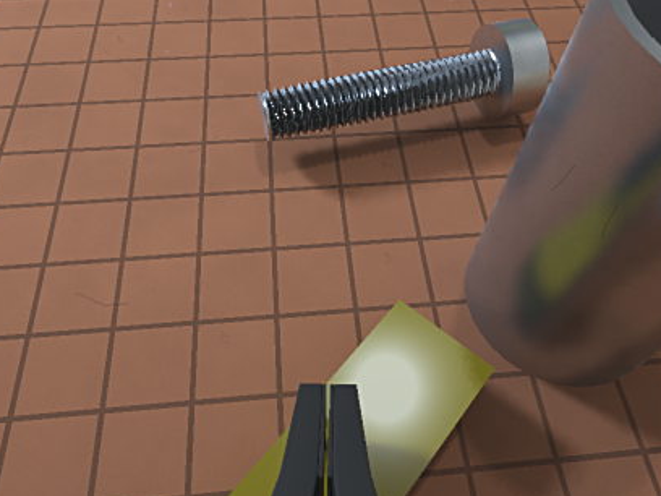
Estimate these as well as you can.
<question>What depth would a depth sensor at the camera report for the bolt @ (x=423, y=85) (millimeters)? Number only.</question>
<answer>208</answer>
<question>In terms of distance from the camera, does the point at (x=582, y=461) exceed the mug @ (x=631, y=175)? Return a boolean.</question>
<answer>True</answer>
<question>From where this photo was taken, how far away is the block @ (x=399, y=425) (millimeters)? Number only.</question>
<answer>141</answer>
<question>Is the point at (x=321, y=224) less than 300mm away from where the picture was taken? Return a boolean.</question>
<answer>True</answer>
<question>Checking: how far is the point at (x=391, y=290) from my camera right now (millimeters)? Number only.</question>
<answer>186</answer>
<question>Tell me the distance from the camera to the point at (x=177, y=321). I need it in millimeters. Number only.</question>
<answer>179</answer>
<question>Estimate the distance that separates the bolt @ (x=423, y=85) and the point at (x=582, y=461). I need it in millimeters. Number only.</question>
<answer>144</answer>
